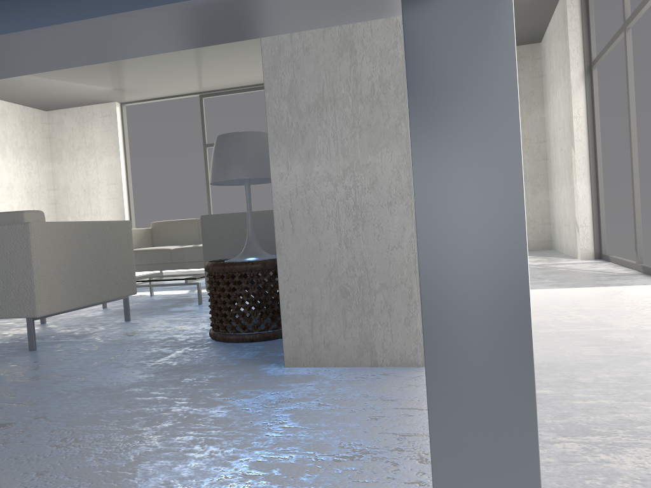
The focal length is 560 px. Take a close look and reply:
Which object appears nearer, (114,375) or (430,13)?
(430,13)

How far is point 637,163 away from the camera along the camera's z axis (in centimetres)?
399

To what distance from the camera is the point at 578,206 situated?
518cm

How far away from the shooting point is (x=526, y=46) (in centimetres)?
684

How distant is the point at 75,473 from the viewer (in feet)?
3.91

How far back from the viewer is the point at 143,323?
3.20 metres

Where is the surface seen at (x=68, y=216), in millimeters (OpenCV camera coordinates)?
(-3890, -418, 8528)

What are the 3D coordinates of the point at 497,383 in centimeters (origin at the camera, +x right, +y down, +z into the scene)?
(16, 13, 54)

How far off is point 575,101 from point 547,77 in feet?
5.02

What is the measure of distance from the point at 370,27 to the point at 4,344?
235 centimetres

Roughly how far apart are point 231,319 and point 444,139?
2.05 meters

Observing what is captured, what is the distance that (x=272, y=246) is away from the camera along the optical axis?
3117mm

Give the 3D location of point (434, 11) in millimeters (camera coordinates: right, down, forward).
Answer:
(103, -221, 535)

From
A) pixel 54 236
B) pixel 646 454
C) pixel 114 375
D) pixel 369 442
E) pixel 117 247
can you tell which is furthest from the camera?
pixel 117 247

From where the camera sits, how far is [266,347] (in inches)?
91.6

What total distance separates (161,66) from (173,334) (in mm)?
4817

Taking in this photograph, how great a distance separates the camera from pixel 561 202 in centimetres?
604

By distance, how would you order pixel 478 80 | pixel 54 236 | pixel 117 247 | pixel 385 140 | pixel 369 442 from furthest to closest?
pixel 117 247 → pixel 54 236 → pixel 385 140 → pixel 369 442 → pixel 478 80

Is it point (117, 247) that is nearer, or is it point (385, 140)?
point (385, 140)

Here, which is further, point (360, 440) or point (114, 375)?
point (114, 375)

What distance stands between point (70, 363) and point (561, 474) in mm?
1928

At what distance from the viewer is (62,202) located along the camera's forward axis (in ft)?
28.0

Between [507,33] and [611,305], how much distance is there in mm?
2559
